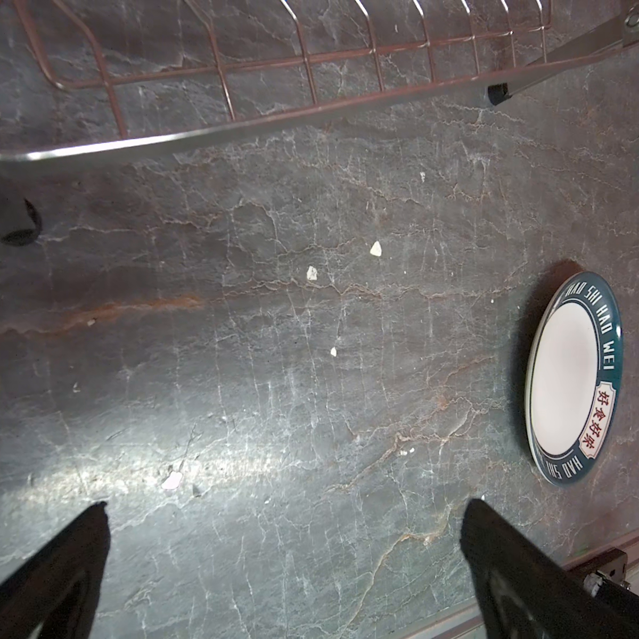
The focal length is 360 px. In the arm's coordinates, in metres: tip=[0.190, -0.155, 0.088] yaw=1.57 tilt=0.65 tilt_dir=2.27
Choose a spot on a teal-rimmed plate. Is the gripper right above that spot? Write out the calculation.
Teal-rimmed plate: pixel (570, 381)
Going straight down, the gripper lands at: (192, 426)
Gap right in the picture ≈ 0.357 m
Gap up in the picture ≈ -0.023 m, after correcting for the viewing angle (in raw pixels, the point is above the landing spot)
Picture right, in the arm's axes = (cos(yaw), sin(yaw)) = (cos(1.57), sin(1.57)) = (0.001, 1.000)
Picture up, in the arm's axes = (-sin(yaw), cos(yaw)) = (-1.000, 0.001)
Move = gap right × picture right + gap up × picture up = 0.357 × (0.001, 1.000) + (-0.023) × (-1.000, 0.001) = (0.023, 0.357) m
Goal = tip + move = (0.190, -0.155) + (0.023, 0.357) = (0.213, 0.202) m
Distance to move = √(0.023² + 0.357²) = 0.358 m
Lined up (within 0.02 m)? 0.358 ≥ 0.02, so no
